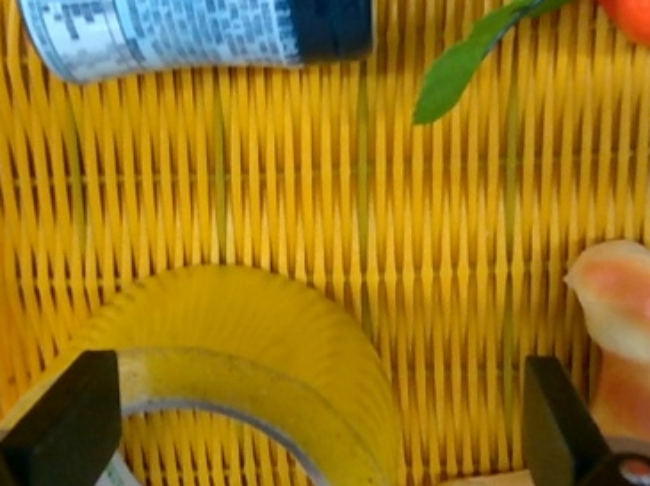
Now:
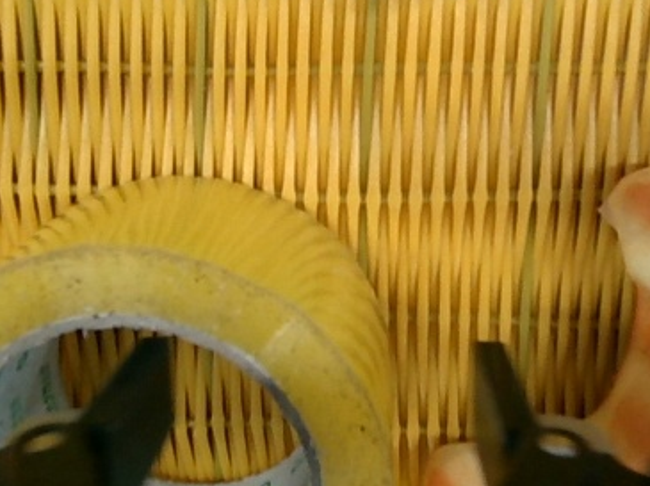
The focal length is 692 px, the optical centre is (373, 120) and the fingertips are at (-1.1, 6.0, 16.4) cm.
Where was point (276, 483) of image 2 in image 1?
out of view
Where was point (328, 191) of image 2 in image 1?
[334, 272]
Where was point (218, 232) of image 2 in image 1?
[244, 322]
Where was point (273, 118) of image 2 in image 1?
[284, 213]
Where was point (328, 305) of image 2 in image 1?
[339, 368]
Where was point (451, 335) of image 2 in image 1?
[445, 387]
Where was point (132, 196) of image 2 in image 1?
[169, 287]
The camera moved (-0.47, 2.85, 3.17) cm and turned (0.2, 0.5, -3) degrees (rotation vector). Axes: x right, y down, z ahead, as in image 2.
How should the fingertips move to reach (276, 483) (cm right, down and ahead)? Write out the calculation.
In image 1: out of view, so can't triangulate
Depth by eye ~ 18.8 cm
Right of the camera = (x - centre x) * depth / focal length = (276 - 373) * 18.8 / 692 = -2.6 cm
Down from the camera = (y - centre y) * depth / focal length = (483 - 120) * 18.8 / 692 = 9.9 cm
From the fingertips = (right, down, depth) - fingertips = (-2.6, 9.9, 18.8) - (-1.1, 6.0, 16.4) = (-1.5, 3.9, 2.4) cm
If I closed now, would that point be between the fingertips? no
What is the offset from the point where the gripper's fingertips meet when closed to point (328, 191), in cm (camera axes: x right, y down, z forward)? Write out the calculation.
In image 1: (334, 272)
Lens distortion: small
Without the rotation = (334, 272) rotated by (-0.2, -0.5, 3) degrees = (320, 272)
Parallax in y = 272 - 191 = 81 px
Pixels from centre = 272 - 120 = 152 px
Depth = (focal length * move down - pixels from centre * move ahead) / parallax = (692 * 2.85 - 152 * 3.17) / 81 = (1972.2 - 481.84) / 81 = 1490.36 / 81 = 18.4 cm
Right of the camera = (x - centre x) * depth / focal length = (328 - 373) * 18.4 / 692 = -1.2 cm
Down from the camera = (y - centre y) * depth / focal length = (191 - 120) * 18.4 / 692 = 1.9 cm
From the fingertips = (right, down, depth) - fingertips = (-1.2, 1.9, 18.4) - (-1.1, 6.0, 16.4) = (-0.1, -4.1, 2.0) cm
If I closed now, would that point be between the fingertips? no
